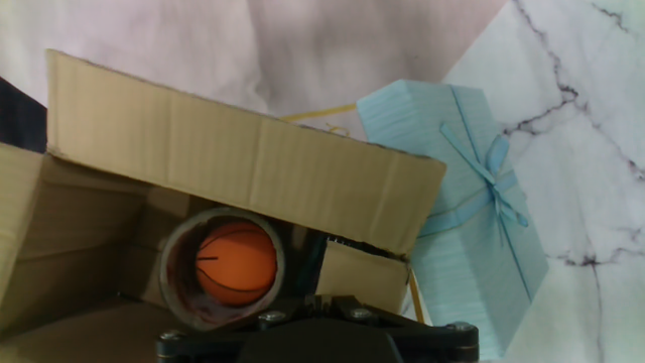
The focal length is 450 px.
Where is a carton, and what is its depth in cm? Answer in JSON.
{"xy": [159, 154], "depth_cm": 23.0}
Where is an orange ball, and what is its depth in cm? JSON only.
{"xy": [236, 262], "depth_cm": 32.0}
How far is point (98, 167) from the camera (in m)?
0.240
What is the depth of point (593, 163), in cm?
36.9
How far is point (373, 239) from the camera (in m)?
0.231
